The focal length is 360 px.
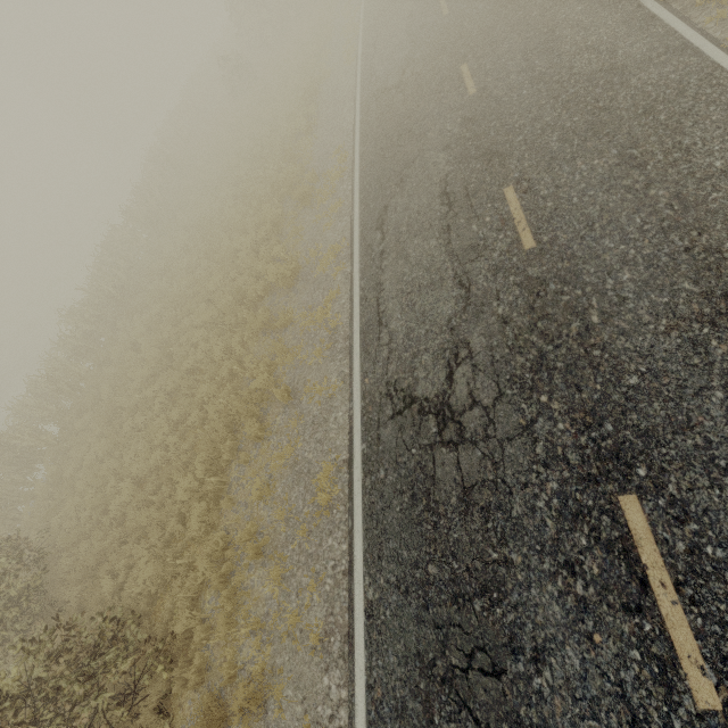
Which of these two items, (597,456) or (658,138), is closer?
(597,456)

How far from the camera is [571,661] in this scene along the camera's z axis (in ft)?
12.2

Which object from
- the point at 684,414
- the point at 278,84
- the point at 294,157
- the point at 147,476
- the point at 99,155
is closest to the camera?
the point at 684,414

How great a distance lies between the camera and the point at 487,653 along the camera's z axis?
4113 millimetres

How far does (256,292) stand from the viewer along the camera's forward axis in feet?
36.0

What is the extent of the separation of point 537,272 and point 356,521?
4.99 m

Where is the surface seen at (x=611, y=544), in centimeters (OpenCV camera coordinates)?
(268, 195, 394)

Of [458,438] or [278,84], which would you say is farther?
[278,84]

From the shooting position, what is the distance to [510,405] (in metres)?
5.22

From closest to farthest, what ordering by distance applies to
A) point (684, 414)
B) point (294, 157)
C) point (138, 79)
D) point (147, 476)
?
point (684, 414) < point (147, 476) < point (294, 157) < point (138, 79)

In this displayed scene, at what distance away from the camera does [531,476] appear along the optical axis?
4660 millimetres

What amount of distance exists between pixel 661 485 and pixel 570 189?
5.01 meters

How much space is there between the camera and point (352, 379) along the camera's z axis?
7.30m

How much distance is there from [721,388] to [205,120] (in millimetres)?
31043

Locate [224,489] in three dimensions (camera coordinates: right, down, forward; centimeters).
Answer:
(-311, 281, 813)

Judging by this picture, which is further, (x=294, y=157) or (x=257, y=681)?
(x=294, y=157)

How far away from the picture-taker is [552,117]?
743 centimetres

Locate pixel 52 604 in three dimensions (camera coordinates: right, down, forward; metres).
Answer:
(-7.82, 6.05, 9.15)

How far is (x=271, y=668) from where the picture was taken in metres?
5.63

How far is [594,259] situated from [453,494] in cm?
411

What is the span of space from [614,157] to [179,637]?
1142cm

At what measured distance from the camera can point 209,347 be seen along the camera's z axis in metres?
11.0
